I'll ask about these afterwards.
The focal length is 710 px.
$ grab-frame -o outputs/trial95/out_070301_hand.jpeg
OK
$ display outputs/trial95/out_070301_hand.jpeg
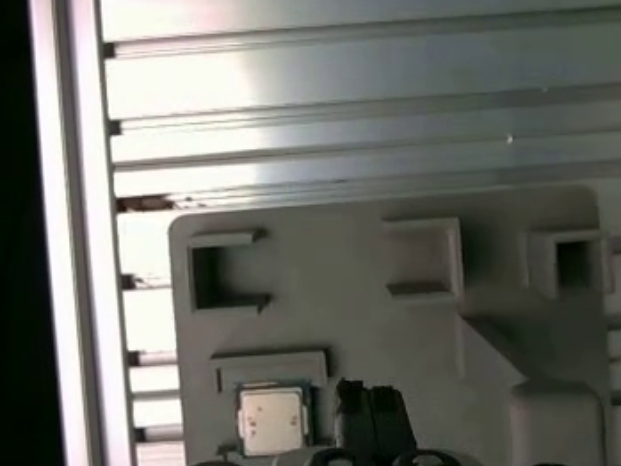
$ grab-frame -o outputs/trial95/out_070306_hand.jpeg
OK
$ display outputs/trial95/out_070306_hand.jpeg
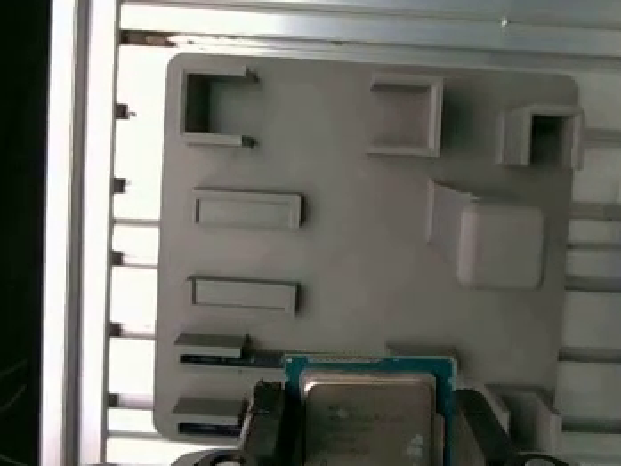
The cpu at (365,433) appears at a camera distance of 16 centimetres.
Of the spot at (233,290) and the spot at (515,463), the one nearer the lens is the spot at (515,463).
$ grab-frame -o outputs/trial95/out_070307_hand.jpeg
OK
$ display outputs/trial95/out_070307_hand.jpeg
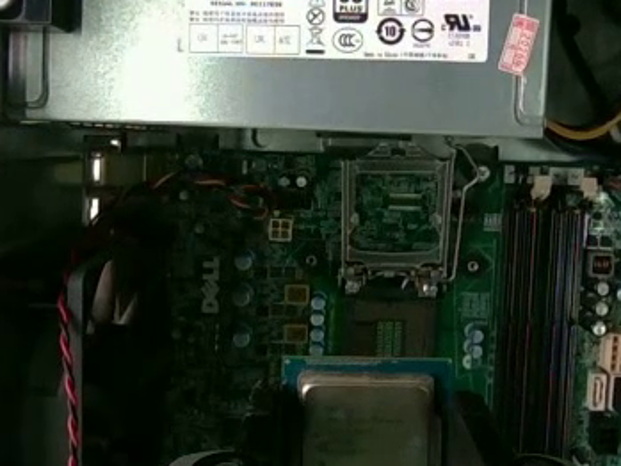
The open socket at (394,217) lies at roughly 32 centimetres from the camera.
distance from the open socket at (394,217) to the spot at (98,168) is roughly 13 centimetres
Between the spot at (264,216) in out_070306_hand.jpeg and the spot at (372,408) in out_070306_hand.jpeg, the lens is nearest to the spot at (372,408) in out_070306_hand.jpeg.
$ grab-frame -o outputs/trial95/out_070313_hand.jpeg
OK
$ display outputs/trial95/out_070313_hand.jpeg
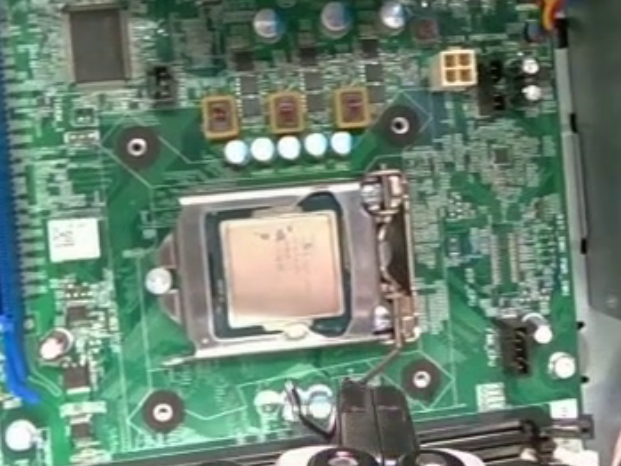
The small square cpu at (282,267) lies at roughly 20 centimetres from the camera.
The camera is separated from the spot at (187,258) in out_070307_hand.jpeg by 33 centimetres.
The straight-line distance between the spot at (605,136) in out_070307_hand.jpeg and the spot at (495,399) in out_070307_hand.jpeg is 13 centimetres.
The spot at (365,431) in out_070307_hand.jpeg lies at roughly 16 centimetres from the camera.
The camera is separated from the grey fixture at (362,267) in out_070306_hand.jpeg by 38 centimetres.
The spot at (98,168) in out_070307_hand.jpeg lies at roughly 29 centimetres from the camera.
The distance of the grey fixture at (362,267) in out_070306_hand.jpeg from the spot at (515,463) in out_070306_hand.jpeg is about 27 centimetres.
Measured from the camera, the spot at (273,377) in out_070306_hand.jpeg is 39 centimetres away.
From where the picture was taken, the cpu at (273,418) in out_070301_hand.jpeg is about 35 centimetres away.
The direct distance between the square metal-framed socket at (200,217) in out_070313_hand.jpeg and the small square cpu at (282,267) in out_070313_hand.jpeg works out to 3 centimetres.
